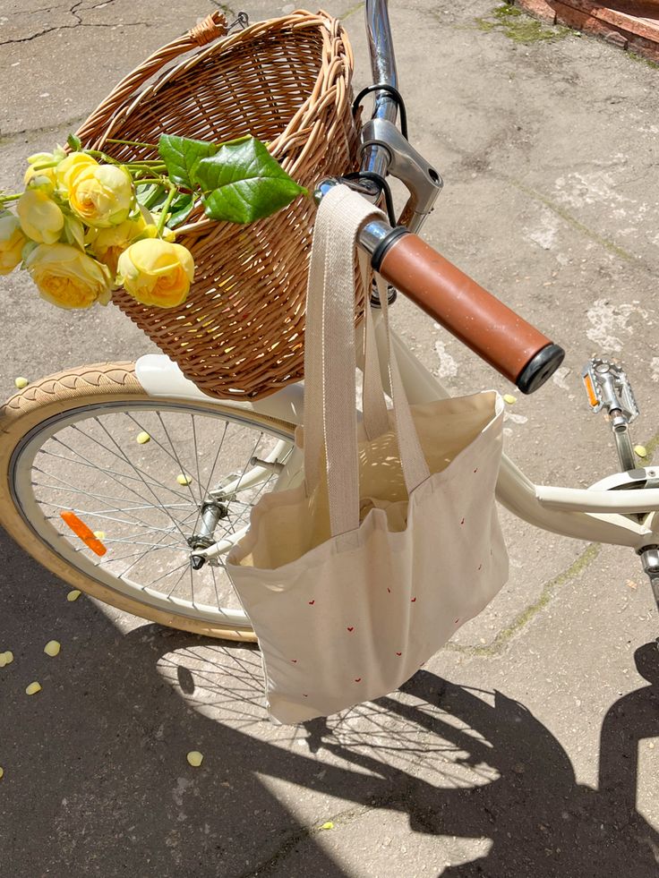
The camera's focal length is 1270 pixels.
**Which one is closer to the lens, the tote bag handle near (342, 366) or the canvas tote bag, in this image?**
For the tote bag handle near (342, 366) versus the canvas tote bag, closer to the camera is the tote bag handle.

**Looking at this photo, what's the depth of the wicker basket (millimetres)?**
The photo places the wicker basket at a depth of 1005 millimetres.

**In this picture, how far from the camera is the brown leather handlebar grip (millimetres)?**
The brown leather handlebar grip sits 882 millimetres from the camera.

**Check whether the brown leather handlebar grip measures more than 25 millimetres from side to side. Write 1 for yes and 0 for no.**
1

**Is the wicker basket's width bigger than 400 millimetres? Write 1 for yes and 0 for no.**
0

**What is the real-world size of the brown leather handlebar grip at its longest (millimetres)?**
The actual length of the brown leather handlebar grip is close to 144 millimetres.

